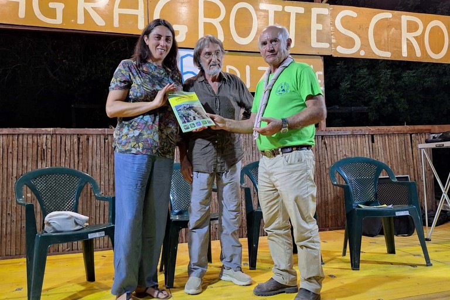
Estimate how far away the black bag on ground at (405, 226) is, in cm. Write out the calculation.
Endpoints: (393, 226), (414, 226)
True size ≈ 26.2 cm
Size in pixels = 414 − 393 = 21 px
Focal length ≈ 350 px
Depth = focal length × true size / size in pixels = 350 × 26.2 / 21 = 436.7 cm
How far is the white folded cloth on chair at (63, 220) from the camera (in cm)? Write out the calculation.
Endpoints: (44, 222), (88, 222)
True size ≈ 31.8 cm
Size in pixels = 88 − 44 = 44 px
Depth = focal length × true size / size in pixels = 350 × 31.8 / 44 = 253.0 cm
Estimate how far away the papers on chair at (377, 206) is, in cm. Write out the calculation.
Endpoints: (358, 206), (392, 206)
True size ≈ 32.4 cm
Size in pixels = 392 − 358 = 34 px
Depth = focal length × true size / size in pixels = 350 × 32.4 / 34 = 333.5 cm
